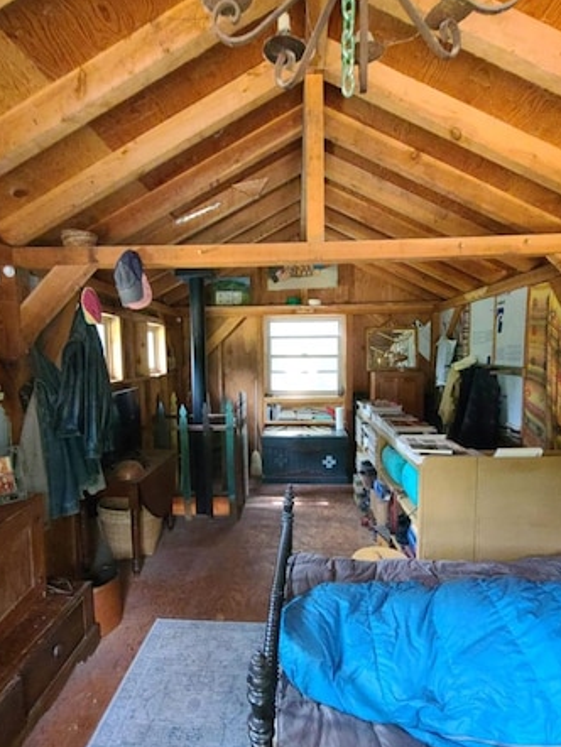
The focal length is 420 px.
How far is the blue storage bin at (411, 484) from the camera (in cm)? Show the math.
Edge pixels: (411, 463), (411, 502)
Real size ≈ 22.7 cm
Size in pixels = 502 - 463 = 39 px
Distance from the camera = focal length × real size / size in pixels = 420 × 22.7 / 39 = 244.5 cm
